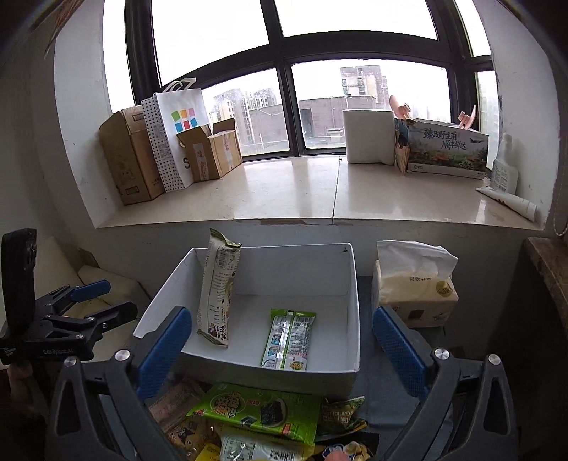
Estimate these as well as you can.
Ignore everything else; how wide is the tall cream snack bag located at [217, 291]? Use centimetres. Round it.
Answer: 5 centimetres
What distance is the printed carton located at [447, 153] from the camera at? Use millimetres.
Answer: 458 millimetres
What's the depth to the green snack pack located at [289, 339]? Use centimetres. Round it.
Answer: 32 centimetres
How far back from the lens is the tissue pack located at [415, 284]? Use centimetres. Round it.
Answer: 28 centimetres
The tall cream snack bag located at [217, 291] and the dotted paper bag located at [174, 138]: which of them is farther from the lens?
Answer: the dotted paper bag
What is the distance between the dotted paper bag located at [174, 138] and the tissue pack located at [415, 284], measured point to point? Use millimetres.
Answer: 842 millimetres
